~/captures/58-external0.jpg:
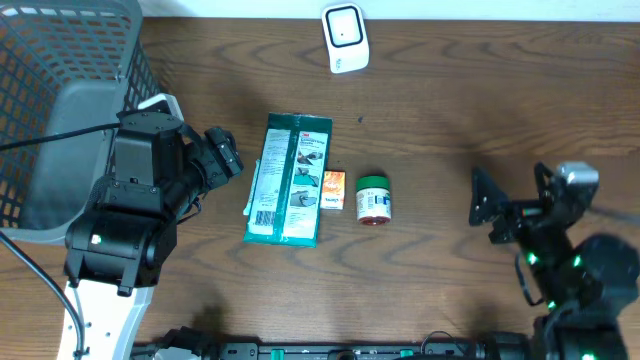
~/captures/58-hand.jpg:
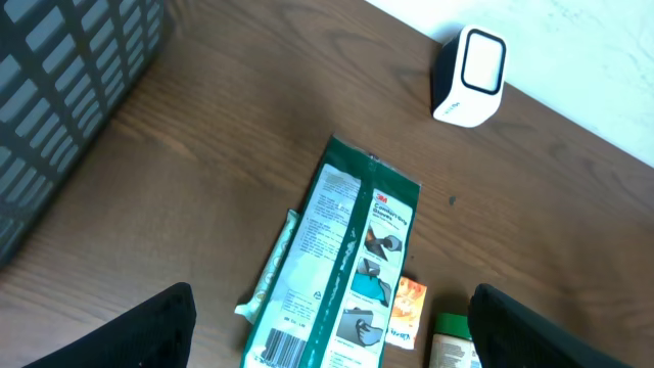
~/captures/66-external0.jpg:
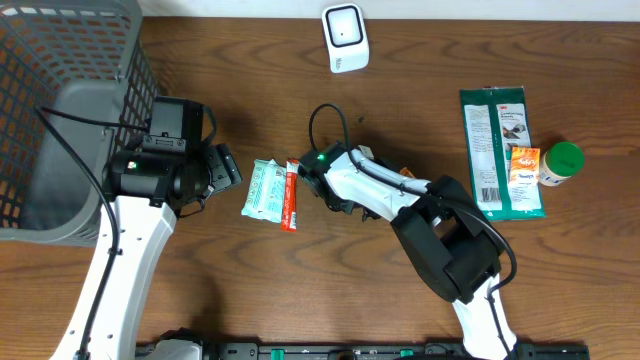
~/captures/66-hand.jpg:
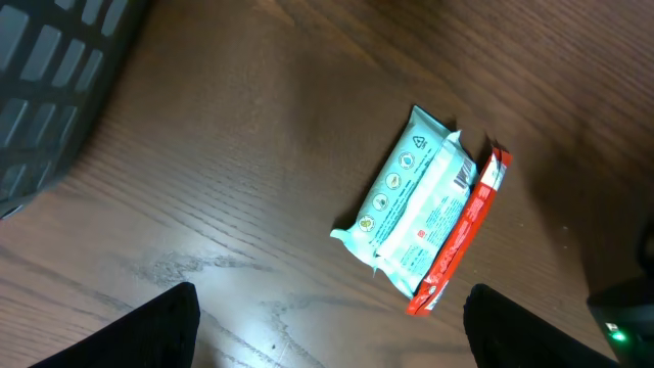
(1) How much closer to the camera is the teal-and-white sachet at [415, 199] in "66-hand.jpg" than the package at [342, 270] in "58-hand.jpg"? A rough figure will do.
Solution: 10 cm.
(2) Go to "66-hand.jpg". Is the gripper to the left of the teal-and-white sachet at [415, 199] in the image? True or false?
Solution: True.
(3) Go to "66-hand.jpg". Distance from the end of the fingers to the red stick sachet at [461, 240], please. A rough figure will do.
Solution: ~20 cm.
